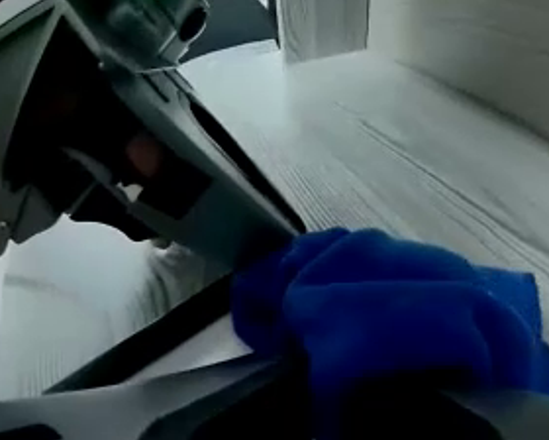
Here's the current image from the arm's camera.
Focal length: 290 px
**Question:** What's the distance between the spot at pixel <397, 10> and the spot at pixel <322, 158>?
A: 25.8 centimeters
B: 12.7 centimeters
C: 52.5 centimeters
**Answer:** A

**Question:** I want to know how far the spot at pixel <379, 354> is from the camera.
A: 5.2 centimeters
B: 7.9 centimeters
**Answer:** B

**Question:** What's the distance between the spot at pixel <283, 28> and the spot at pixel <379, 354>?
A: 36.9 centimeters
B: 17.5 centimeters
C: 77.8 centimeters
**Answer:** A

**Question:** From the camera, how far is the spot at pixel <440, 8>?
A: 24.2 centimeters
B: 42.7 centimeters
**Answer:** A

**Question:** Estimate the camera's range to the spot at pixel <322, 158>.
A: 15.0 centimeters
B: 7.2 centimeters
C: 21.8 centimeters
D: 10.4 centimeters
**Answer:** C

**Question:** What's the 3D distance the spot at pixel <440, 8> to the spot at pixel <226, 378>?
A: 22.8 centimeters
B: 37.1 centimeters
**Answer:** B

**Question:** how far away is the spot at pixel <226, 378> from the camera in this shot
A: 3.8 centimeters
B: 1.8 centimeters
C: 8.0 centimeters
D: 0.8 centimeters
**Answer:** C

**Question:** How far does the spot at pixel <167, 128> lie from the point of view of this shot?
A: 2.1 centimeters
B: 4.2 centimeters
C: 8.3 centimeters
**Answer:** C

